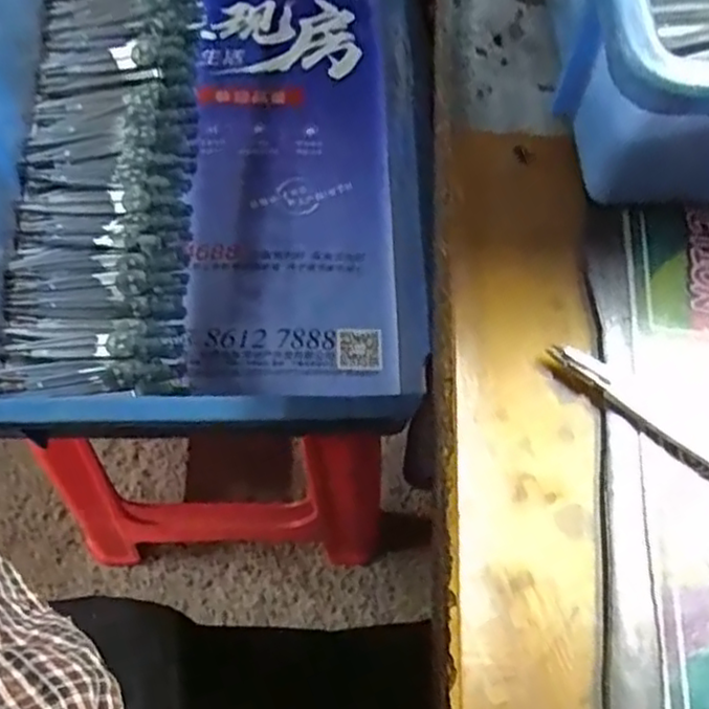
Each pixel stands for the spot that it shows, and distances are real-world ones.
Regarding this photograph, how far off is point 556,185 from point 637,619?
17.4 cm

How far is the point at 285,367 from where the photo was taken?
45.9 cm

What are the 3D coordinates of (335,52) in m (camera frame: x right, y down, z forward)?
(-0.016, -0.225, 0.579)

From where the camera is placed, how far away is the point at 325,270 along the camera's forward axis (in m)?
0.49

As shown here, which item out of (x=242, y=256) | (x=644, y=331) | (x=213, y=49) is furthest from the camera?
(x=213, y=49)

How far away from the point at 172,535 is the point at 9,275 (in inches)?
15.15

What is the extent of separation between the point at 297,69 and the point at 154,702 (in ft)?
1.49

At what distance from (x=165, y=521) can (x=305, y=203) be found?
387 mm

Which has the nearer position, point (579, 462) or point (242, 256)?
point (579, 462)

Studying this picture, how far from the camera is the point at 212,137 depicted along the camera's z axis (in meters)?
0.52

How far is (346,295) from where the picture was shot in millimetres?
476

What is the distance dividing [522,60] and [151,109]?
0.26 m

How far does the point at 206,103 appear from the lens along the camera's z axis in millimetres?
540

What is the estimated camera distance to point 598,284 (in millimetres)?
294

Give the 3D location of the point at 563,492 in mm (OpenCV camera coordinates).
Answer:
(76, 51, 257)

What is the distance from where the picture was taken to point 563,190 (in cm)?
30.8

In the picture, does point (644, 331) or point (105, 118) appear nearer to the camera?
point (644, 331)

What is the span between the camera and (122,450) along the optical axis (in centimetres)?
90.2

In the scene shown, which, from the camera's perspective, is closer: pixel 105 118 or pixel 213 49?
pixel 105 118

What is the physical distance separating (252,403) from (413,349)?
13.0 centimetres

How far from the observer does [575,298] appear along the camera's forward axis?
29.3cm

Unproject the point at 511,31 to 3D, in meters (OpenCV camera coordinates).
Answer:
(0.072, -0.147, 0.360)

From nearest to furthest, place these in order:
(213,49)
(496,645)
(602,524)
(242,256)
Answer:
(496,645) → (602,524) → (242,256) → (213,49)
